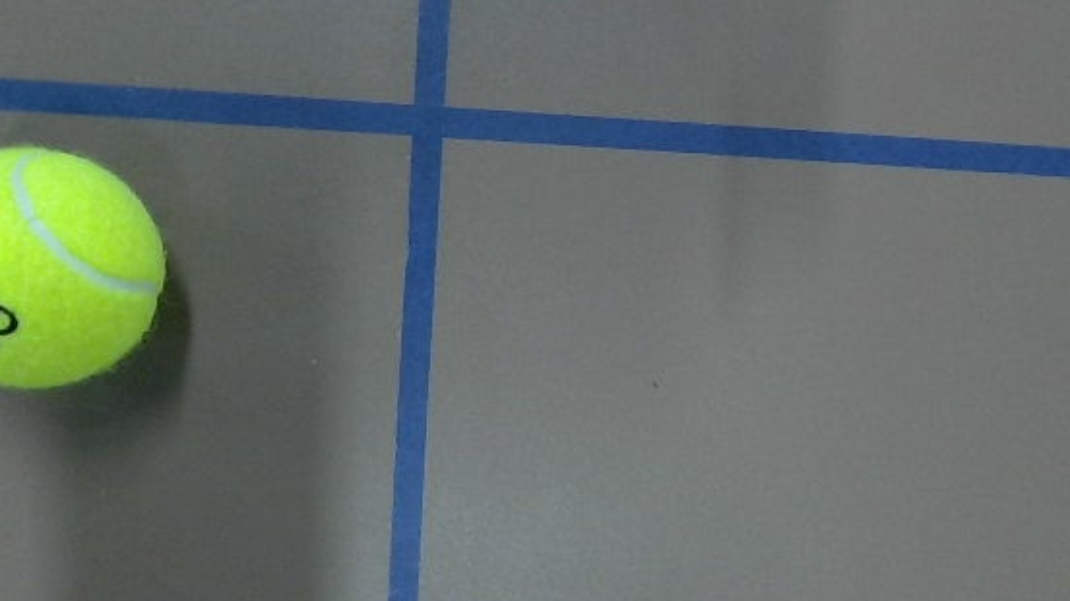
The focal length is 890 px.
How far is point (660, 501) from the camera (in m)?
0.311
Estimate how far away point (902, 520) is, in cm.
31.7
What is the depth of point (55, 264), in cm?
23.6
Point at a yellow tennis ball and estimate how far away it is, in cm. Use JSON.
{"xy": [41, 245], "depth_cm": 23.4}
